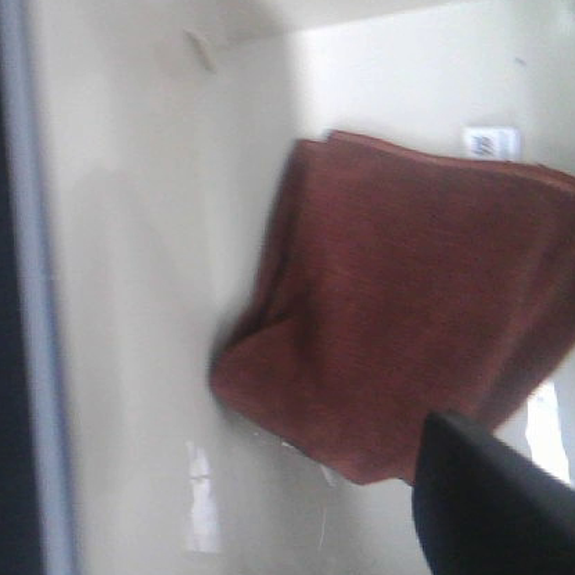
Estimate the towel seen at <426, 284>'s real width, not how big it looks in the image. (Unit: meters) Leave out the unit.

0.165

